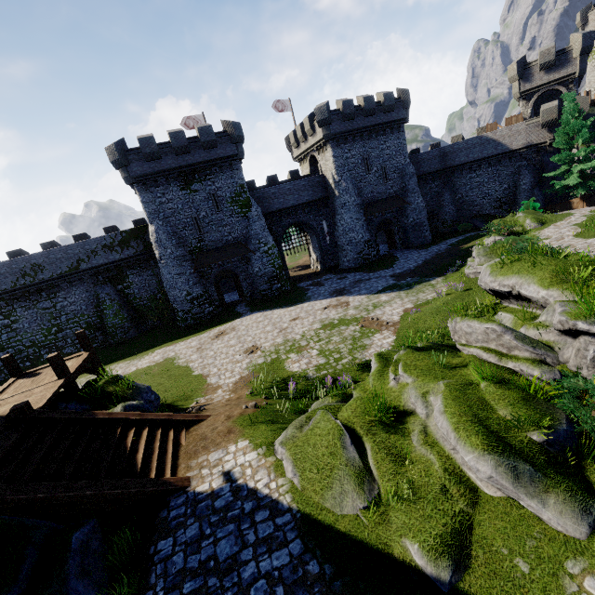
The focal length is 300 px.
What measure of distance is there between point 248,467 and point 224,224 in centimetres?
2568

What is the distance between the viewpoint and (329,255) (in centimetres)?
3784

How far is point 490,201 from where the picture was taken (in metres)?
36.8

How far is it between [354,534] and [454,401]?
339 cm

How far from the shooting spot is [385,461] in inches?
257

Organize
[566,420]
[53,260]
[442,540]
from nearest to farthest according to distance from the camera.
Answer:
[442,540] < [566,420] < [53,260]

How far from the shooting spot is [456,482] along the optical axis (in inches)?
225

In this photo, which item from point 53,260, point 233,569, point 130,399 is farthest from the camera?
point 53,260

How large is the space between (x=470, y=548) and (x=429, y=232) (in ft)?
123

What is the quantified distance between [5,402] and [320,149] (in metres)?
33.9

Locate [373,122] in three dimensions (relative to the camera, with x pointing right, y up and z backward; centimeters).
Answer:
(826, 1911, -3244)

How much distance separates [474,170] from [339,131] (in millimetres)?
18240

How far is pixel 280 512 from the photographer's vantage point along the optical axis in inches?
248

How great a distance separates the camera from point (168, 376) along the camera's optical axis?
61.4ft

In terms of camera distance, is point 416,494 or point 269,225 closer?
point 416,494

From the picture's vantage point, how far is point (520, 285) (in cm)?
1022

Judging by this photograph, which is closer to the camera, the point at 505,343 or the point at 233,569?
the point at 233,569

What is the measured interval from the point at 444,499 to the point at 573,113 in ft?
120

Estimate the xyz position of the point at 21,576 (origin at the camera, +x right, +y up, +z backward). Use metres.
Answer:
(-4.55, -4.61, -4.91)

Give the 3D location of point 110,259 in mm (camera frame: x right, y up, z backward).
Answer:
(-18428, 3704, -29266)

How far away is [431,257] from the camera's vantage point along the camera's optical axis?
30.1 metres

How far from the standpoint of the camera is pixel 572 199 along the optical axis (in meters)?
29.7

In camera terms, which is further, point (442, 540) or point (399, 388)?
point (399, 388)
